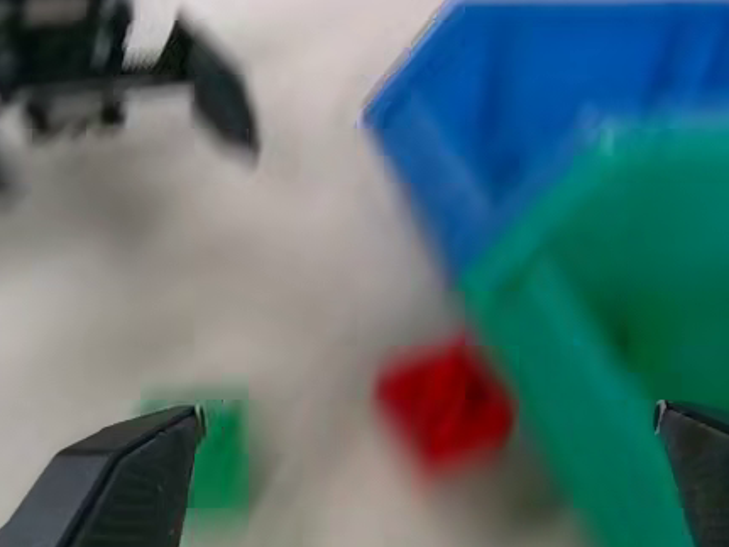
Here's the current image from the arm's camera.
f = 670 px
Query: In the photo, is the green block at (220,464) further right or further left than the red block at (442,398)?
Result: Left.
Query: is the red block at (442,398) more than 6 centimeters across
Result: No.
